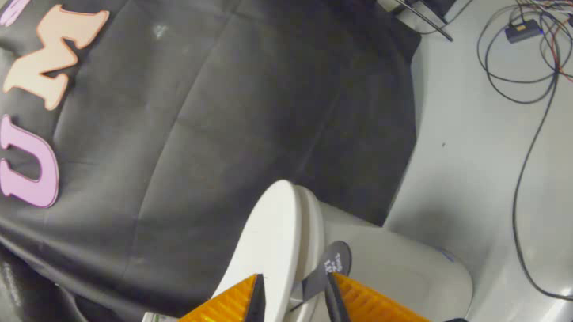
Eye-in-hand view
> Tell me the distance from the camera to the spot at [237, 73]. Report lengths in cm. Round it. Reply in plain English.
The depth of the spot at [237, 73] is 53 centimetres.
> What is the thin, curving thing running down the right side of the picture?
It is a dark cable lying on the floor.
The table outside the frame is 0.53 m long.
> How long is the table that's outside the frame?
The table is 0.53 m long.
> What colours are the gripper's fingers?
Orange and black
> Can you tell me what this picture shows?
A gripper reaches toward a white, rounded container with a lid, next to a black sheet decorated with letters and a pale floor with loose wires.
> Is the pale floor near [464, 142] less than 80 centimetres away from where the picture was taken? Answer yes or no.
yes
